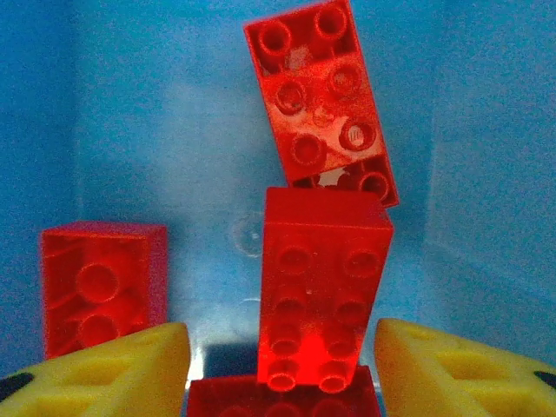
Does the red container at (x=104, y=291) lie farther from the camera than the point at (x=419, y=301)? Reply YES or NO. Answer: NO
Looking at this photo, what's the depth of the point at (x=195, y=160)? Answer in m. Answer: approx. 0.120 m
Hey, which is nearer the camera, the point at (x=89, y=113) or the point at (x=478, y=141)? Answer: the point at (x=478, y=141)
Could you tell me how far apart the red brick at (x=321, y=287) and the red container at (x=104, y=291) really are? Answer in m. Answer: approx. 0.067 m
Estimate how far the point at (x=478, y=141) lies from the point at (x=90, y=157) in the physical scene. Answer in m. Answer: approx. 0.126 m
